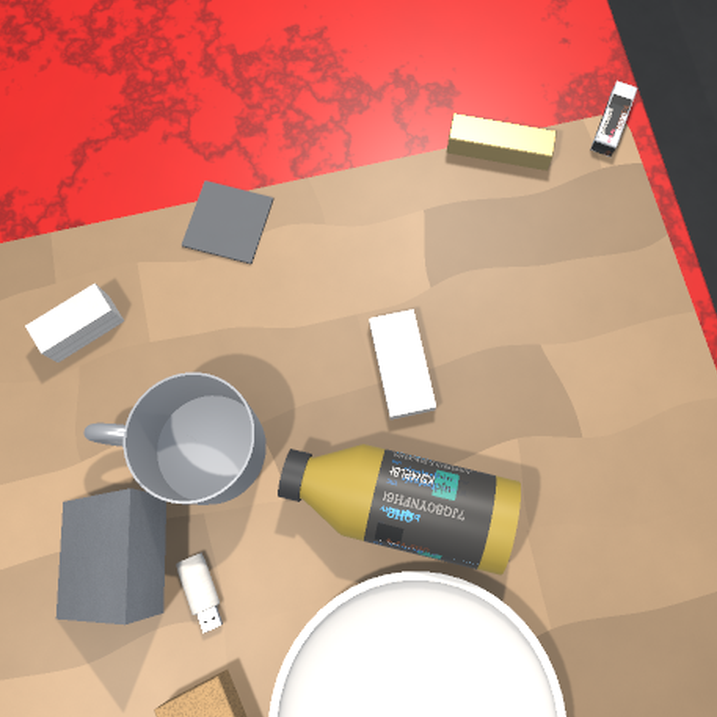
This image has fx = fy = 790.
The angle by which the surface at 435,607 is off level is 25 degrees.
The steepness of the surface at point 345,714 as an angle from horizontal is 0 degrees.
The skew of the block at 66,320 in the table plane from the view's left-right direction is 34 degrees.
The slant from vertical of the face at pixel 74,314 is 90 degrees.
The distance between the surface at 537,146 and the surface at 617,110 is 0.069 meters.
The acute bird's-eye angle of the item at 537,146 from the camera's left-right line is 12 degrees.
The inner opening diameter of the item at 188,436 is 0.073 meters.
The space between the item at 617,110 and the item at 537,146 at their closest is 0.029 meters.
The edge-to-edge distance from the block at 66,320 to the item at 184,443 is 0.063 meters.
